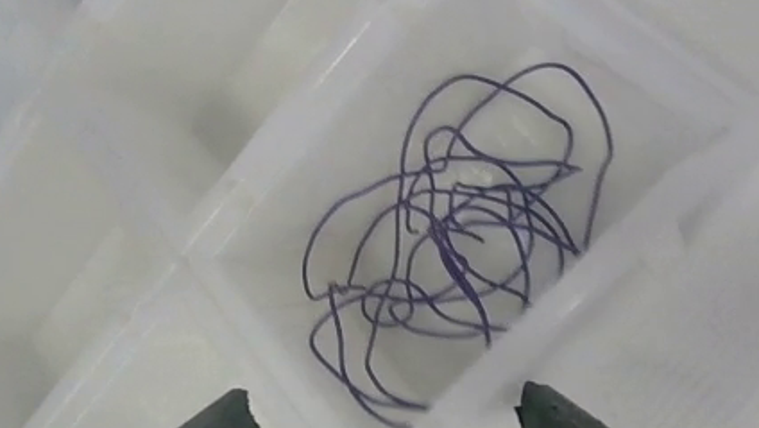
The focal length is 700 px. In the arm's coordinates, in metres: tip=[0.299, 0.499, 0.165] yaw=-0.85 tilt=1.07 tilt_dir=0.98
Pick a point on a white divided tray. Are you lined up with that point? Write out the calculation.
White divided tray: pixel (102, 240)
Where the gripper would land if lowered straight down: (487, 397)
Offset right in the image ≈ -0.242 m
Offset up in the image ≈ 0.089 m
Image right, in the arm's axes = (cos(yaw), sin(yaw)) = (cos(-0.85), sin(-0.85)) = (0.660, -0.751)
Image up, in the arm's axes = (-sin(yaw), cos(yaw)) = (0.751, 0.660)
Move = offset right · image right + offset up · image up = -0.242 · (0.660, -0.751) + 0.089 · (0.751, 0.660) = (-0.093, 0.240) m
Target = tip + move = (0.299, 0.499) + (-0.093, 0.240) = (0.206, 0.739) m
Length of the move = √((-0.093)² + 0.240²) = 0.257 m
Lined up (within 0.02 m)? 0.257 ≥ 0.02, so no
